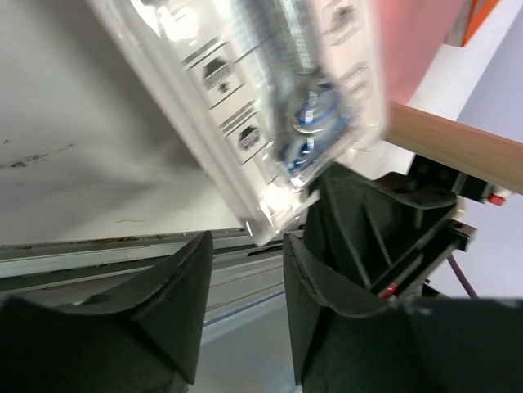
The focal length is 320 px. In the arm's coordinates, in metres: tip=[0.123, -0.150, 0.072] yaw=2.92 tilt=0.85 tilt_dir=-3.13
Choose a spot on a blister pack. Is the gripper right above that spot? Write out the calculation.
Blister pack: at (267, 86)
Going straight down, the gripper lands at: (172, 182)
Offset right in the picture ≈ 0.018 m
Offset up in the picture ≈ 0.065 m
Picture right, in the arm's axes = (cos(yaw), sin(yaw)) = (cos(2.92), sin(2.92)) = (-0.976, 0.220)
Picture up, in the arm's axes = (-sin(yaw), cos(yaw)) = (-0.220, -0.976)
Move = offset right · picture right + offset up · picture up = 0.018 · (-0.976, 0.220) + 0.065 · (-0.220, -0.976) = (-0.032, -0.059) m
Goal = tip + move = (0.123, -0.150) + (-0.032, -0.059) = (0.091, -0.209) m
Distance to move = √((-0.032)² + (-0.059)²) = 0.067 m
Lined up (within 0.02 m)? 0.067 ≥ 0.02, so no
